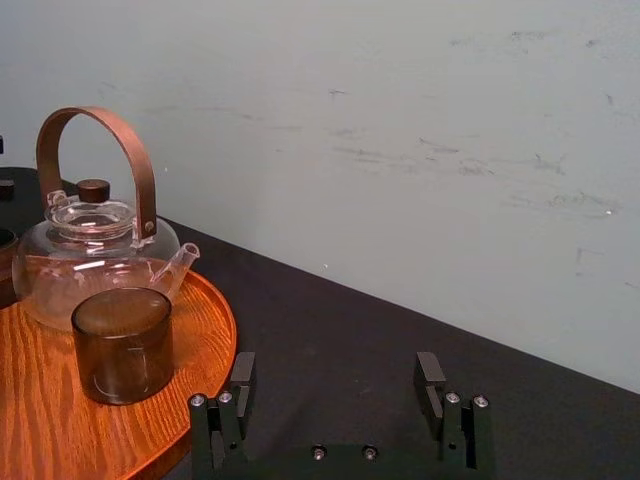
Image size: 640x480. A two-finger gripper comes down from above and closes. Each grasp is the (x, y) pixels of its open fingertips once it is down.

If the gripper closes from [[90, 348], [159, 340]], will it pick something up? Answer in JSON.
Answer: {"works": false, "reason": "too_narrow"}

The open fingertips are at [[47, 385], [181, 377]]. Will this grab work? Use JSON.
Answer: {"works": false, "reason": "slips"}

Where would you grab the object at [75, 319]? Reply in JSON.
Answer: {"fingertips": [[56, 353], [187, 332]]}

